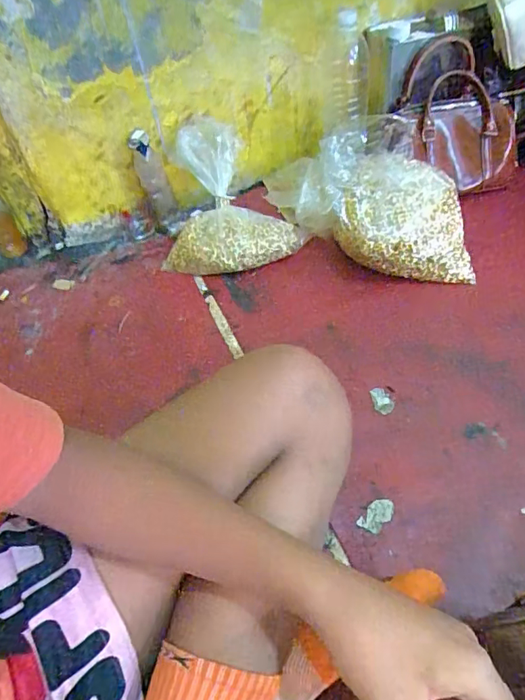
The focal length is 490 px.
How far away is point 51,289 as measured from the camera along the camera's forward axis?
0.87 meters

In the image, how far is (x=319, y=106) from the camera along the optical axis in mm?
981

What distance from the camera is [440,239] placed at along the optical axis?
725 mm

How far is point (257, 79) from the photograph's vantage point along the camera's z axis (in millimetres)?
807

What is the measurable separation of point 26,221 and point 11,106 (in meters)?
0.22

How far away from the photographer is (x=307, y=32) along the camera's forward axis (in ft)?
2.66

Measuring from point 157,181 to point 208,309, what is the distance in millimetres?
277

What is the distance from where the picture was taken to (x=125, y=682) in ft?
1.22

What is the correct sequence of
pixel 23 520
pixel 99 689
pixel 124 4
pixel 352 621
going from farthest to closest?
1. pixel 124 4
2. pixel 23 520
3. pixel 99 689
4. pixel 352 621

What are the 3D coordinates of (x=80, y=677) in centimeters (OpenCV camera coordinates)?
(-13.1, 23.6, 35.2)

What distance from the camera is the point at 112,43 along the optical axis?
721 mm

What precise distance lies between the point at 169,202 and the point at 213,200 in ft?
0.27

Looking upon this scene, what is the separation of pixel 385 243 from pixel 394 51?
1.210 feet

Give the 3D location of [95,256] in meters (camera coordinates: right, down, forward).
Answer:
(-0.318, -0.177, 0.928)

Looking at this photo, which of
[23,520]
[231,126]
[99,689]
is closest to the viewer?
[99,689]

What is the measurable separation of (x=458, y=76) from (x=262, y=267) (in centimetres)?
48.9

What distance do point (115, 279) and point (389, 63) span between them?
60.9 cm

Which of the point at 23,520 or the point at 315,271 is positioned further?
the point at 315,271

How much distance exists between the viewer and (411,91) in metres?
0.89

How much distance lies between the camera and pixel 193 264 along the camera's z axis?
2.788 feet

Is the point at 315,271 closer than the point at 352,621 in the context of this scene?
No

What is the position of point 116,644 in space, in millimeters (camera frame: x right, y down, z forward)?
(-110, 222, 369)

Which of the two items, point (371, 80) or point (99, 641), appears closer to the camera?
point (99, 641)
